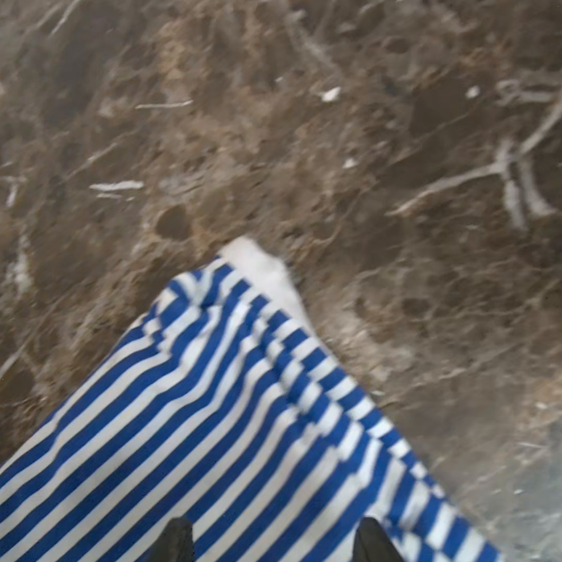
Looking at the image, is the striped cloth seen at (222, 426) situated on the gripper's left or right? Reply in plain English.
Left.
Would moving the gripper 60 millimetres in its pointing direction leave it still before the striped cloth?
No.
